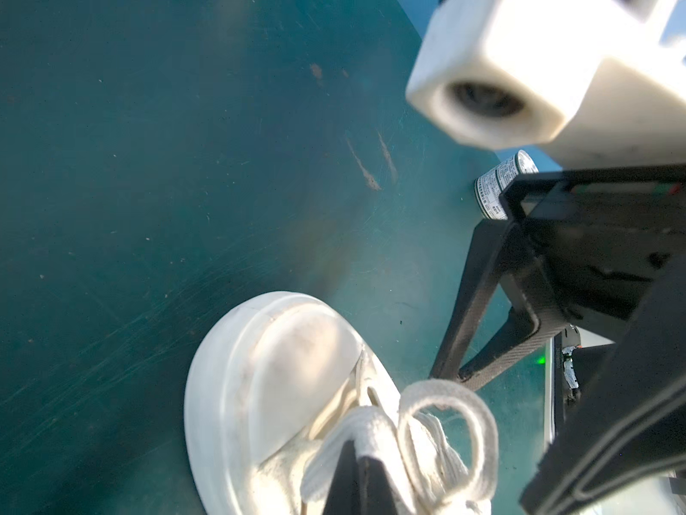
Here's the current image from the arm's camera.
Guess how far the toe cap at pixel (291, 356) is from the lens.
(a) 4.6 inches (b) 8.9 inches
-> (a) 4.6 inches
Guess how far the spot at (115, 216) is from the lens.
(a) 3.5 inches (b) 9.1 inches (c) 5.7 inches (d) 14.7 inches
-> (c) 5.7 inches
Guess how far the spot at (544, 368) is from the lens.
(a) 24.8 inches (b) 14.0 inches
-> (b) 14.0 inches
